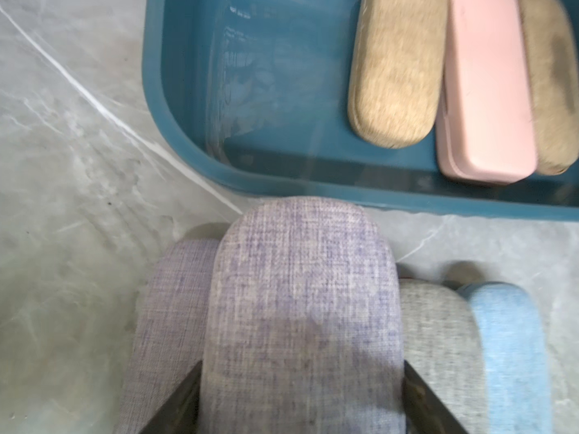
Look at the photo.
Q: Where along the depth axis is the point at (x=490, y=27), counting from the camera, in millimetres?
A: 217 millimetres
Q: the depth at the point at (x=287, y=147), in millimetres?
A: 201 millimetres
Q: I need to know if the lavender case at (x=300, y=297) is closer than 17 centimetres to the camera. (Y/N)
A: Y
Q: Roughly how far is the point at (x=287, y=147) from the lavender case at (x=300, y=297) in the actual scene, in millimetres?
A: 142 millimetres
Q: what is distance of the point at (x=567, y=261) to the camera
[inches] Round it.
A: 9 inches
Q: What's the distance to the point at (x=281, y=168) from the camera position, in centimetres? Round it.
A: 20 centimetres
